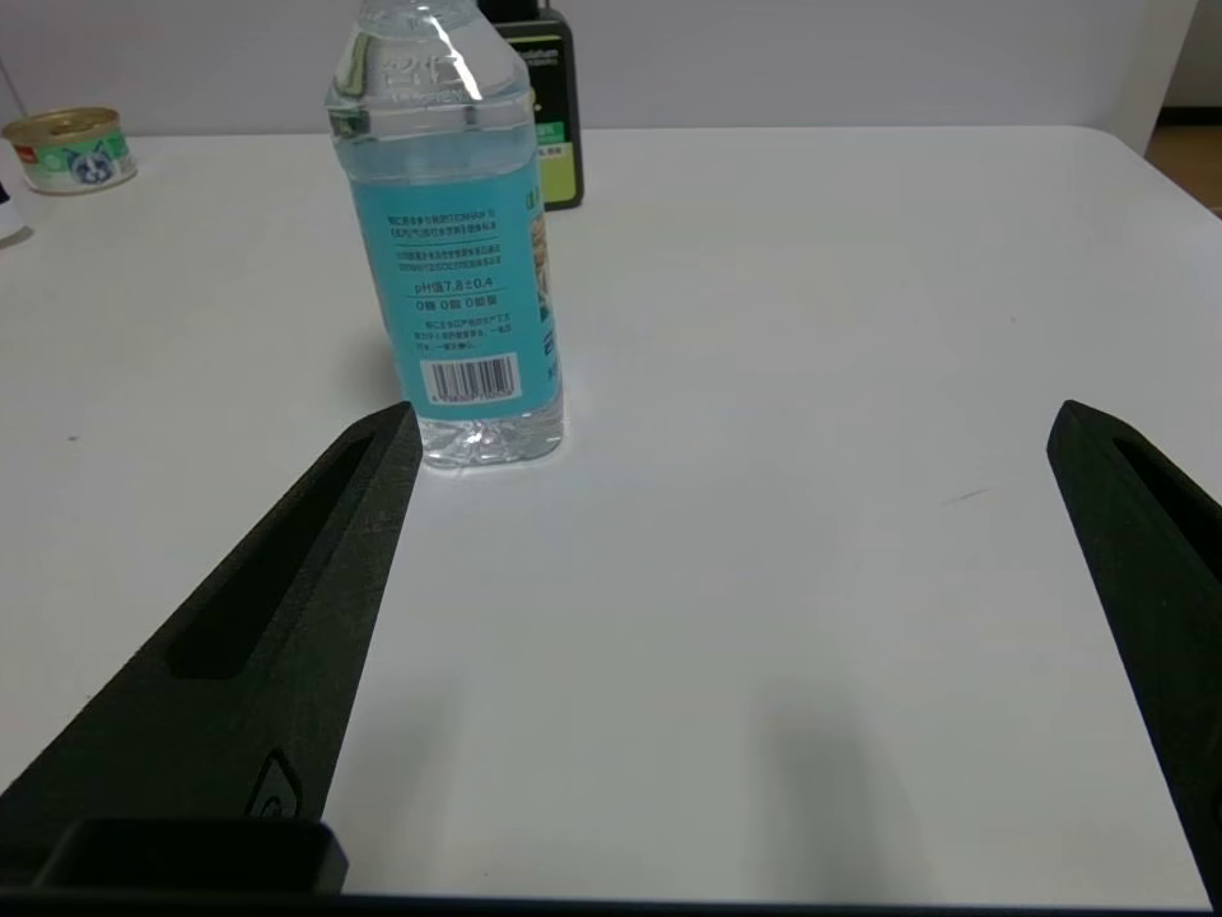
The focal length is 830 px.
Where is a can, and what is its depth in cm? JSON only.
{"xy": [70, 148], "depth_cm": 52.5}
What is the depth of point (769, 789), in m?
0.22
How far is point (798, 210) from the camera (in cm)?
50.0
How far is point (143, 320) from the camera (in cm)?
41.4
